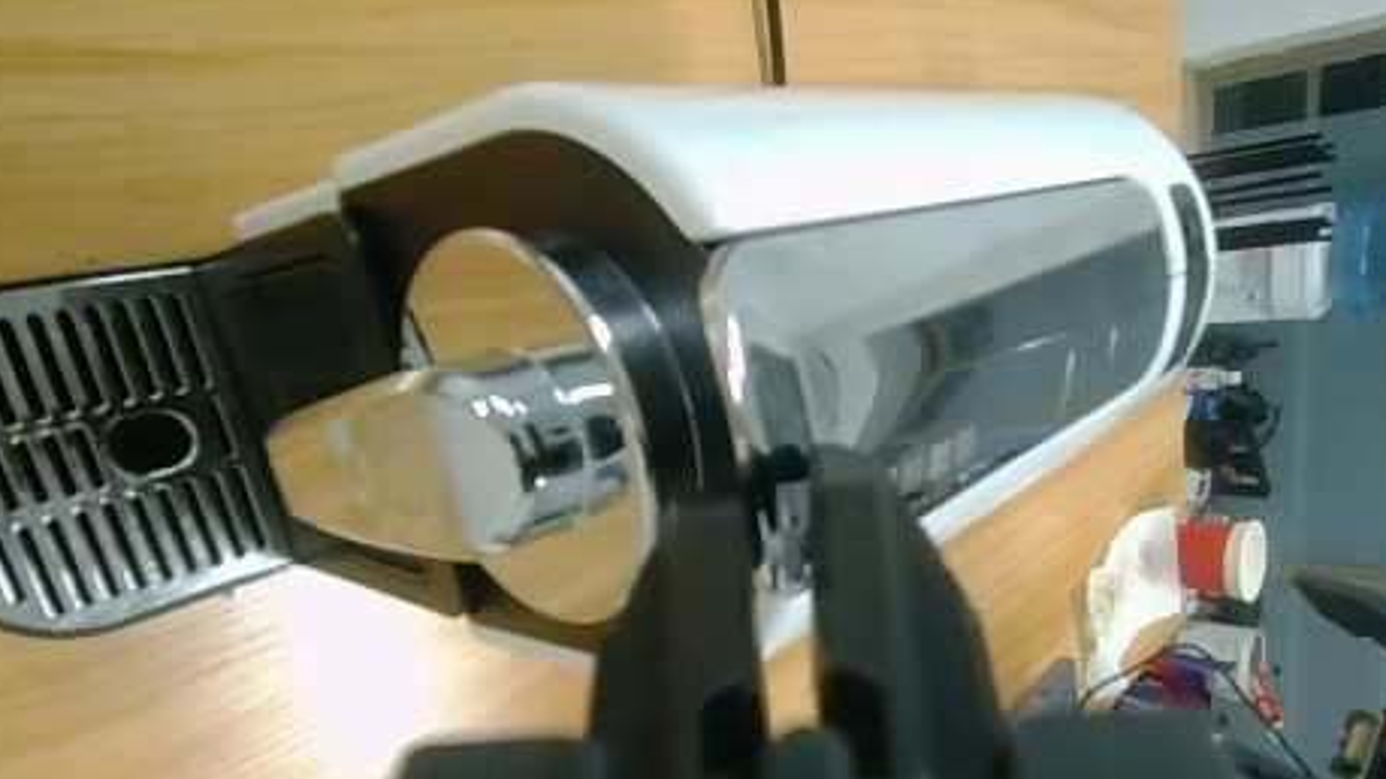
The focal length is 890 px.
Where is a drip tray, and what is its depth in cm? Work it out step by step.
Position in the image: (77, 490)
Edge pixels: (3, 288), (128, 619)
Size in the image = √((128 − 3)² + (619 − 288)²) = 354 px
Physical size ≈ 8.2 cm
Distance = focal length × physical size ÷ size in the image = 890 × 8.2 ÷ 354 = 20.6 cm
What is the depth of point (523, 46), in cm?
32.4
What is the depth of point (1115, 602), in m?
0.78
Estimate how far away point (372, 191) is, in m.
0.17
